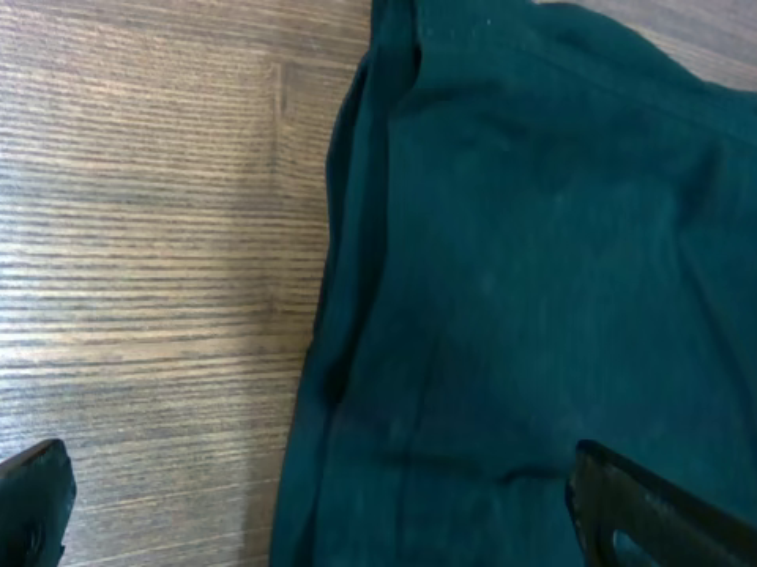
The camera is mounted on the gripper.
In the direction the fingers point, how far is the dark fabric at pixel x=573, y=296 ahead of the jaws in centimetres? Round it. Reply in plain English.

12 cm ahead.

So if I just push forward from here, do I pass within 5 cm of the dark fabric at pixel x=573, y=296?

no

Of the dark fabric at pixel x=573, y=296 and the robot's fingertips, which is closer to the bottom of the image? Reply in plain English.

The robot's fingertips are closer to the bottom edge than the dark fabric at pixel x=573, y=296.

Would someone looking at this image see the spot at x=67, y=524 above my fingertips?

No.

